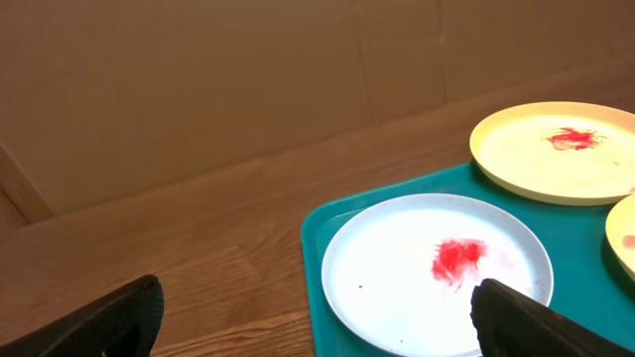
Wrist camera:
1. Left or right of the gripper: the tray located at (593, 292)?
right
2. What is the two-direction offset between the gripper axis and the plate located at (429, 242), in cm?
11.0 right, 12.4 down
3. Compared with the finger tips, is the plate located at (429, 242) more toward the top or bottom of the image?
top
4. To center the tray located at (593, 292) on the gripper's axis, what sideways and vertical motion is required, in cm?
20.7 right, 10.9 down
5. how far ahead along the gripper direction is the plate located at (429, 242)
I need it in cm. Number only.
18.9
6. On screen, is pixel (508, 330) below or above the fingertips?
below
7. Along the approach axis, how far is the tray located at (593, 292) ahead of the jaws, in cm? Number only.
10.8
